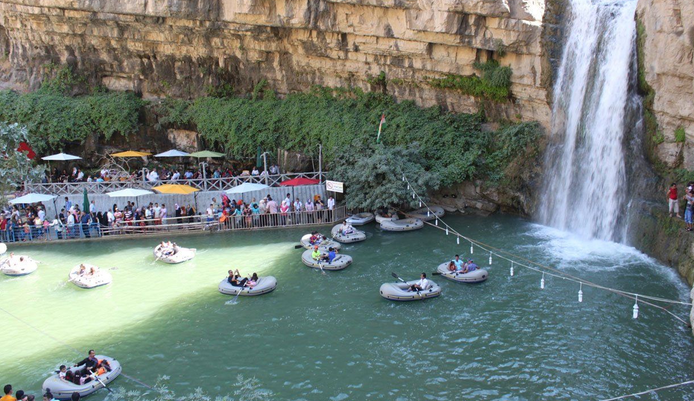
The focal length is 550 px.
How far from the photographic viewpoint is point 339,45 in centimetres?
2935

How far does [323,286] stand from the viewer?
19879 mm

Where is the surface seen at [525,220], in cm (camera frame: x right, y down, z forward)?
(855, 97, 2634)

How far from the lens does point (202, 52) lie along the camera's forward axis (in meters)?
33.7

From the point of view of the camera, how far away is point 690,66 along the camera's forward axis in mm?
18538

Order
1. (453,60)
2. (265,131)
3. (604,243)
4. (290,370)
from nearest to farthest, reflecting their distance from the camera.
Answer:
(290,370), (604,243), (453,60), (265,131)

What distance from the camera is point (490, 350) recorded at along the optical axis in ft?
49.6

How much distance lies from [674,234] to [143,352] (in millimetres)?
18028

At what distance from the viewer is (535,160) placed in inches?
1036

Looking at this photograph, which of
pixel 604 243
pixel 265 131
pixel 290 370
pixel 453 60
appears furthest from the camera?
pixel 265 131

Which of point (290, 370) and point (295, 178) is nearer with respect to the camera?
point (290, 370)

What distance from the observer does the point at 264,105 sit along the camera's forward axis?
33.4 meters

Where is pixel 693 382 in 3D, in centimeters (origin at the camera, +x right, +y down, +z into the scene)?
(834, 438, 1319)

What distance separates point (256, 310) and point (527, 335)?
8.59 metres

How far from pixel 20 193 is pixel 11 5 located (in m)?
12.7

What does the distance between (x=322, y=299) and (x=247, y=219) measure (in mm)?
9568

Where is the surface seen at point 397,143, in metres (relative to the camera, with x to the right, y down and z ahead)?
(2.67, -3.00, 29.09)

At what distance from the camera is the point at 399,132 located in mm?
29095

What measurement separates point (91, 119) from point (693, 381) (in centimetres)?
3382

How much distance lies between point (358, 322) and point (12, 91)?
3061cm

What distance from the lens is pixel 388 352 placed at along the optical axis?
50.0 feet

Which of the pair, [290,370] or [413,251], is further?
[413,251]

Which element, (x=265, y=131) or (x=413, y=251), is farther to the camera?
(x=265, y=131)
